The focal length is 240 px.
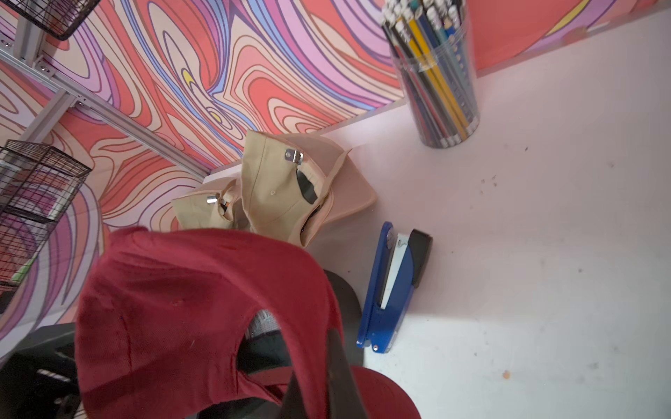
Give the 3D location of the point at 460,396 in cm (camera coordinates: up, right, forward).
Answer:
(-17.6, 13.7, 23.7)

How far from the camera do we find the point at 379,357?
11.50 inches

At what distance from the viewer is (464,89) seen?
0.292 m

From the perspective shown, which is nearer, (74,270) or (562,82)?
(562,82)

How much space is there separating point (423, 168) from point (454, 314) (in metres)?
0.199

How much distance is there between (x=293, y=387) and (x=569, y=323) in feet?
0.929

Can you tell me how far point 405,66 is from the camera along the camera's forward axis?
0.899 ft

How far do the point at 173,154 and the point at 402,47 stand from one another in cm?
77.8

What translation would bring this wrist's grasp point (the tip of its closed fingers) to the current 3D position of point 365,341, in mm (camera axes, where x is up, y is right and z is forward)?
(-99, 49, 190)

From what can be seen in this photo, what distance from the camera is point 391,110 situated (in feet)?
1.506

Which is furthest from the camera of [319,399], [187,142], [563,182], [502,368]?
[187,142]

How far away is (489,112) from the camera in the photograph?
0.343 metres

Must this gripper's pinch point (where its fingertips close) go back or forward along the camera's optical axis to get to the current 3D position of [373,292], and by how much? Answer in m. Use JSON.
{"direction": "forward", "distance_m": 0.205}

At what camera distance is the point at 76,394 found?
7.84 inches

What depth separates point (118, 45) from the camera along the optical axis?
1.617ft

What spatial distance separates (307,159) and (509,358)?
34.6cm

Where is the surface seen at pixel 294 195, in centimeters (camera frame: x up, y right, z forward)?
(2.3, -5.4, 42.0)

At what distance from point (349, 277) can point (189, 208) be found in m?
0.422

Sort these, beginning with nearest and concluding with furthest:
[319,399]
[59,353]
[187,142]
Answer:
[319,399] → [59,353] → [187,142]

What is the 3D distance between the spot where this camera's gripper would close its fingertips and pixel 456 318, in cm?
23.4

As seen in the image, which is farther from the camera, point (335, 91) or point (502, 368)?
point (335, 91)

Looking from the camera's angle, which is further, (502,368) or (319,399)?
(502,368)

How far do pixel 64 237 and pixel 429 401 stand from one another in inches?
32.42

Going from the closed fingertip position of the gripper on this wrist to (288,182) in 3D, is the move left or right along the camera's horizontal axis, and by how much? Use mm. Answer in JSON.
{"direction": "left", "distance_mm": 64}

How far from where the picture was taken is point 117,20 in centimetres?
44.8

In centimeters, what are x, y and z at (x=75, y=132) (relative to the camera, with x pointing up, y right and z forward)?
(18.3, -64.1, 60.3)

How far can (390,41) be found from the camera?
25.8 cm
